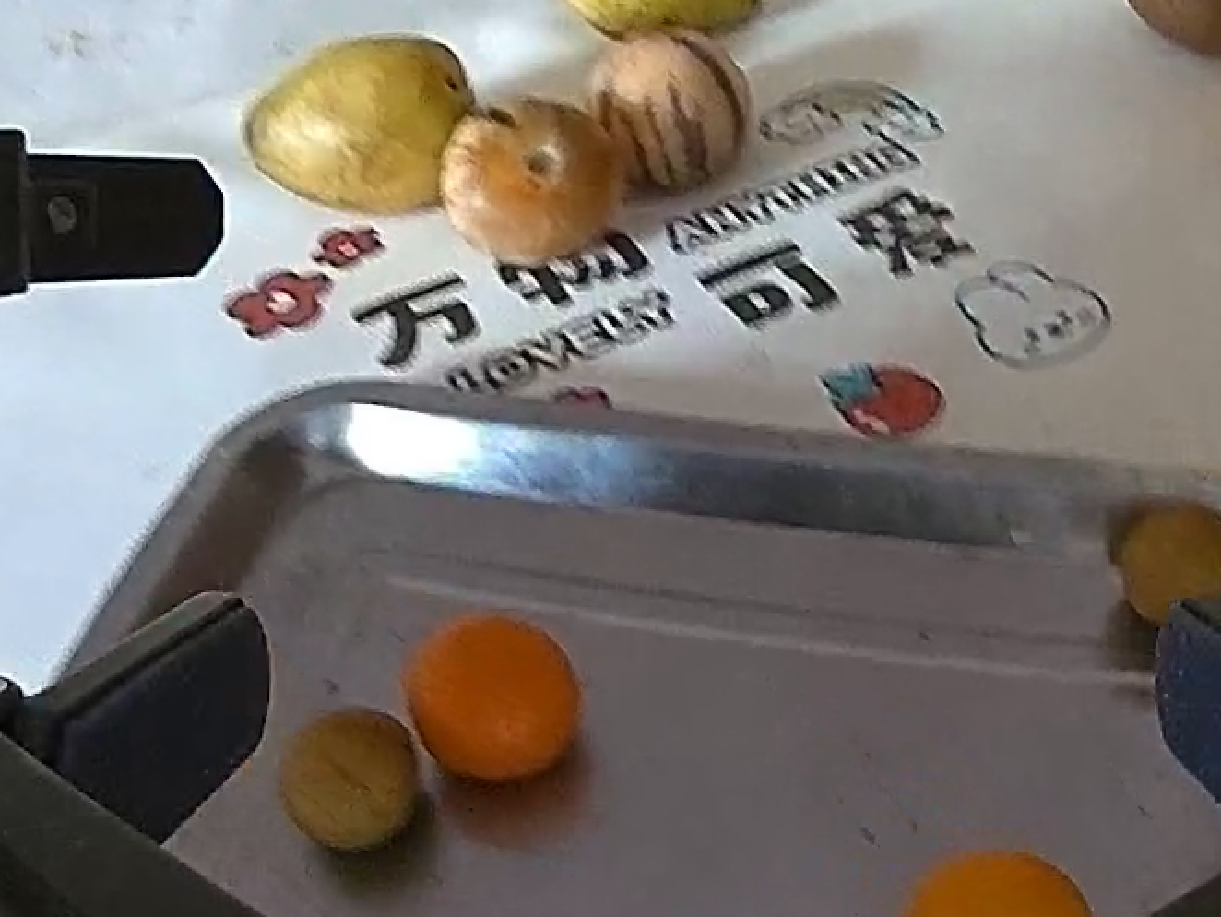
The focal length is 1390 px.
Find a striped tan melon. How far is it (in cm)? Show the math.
Position in the image: (670, 91)
Edge pixels: (640, 36), (713, 179)
Apparent span = √((713 - 640)² + (179 - 36)²) = 161 px
Physical span ≈ 4.9 cm
Depth = focal length × physical span / apparent span = 1390 × 4.9 / 161 = 42.3 cm
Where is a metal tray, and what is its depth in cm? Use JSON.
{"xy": [854, 665], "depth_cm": 28.8}
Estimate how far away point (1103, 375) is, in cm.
35.4
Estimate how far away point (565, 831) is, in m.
0.258
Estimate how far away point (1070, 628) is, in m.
0.290
